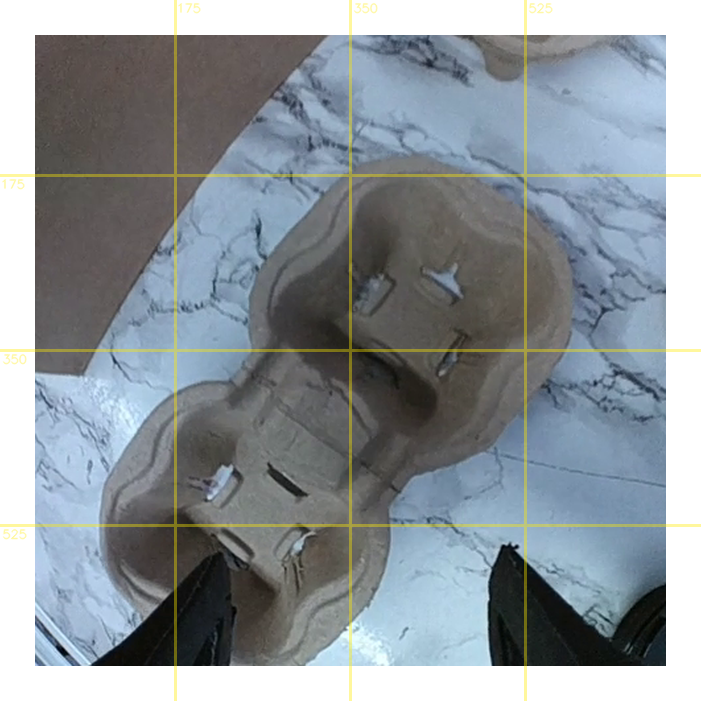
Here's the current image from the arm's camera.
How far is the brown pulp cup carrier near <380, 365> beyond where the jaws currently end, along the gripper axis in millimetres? 108 millimetres
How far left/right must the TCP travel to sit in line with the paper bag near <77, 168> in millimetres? left 104 millimetres
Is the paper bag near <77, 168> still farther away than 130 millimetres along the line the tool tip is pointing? no
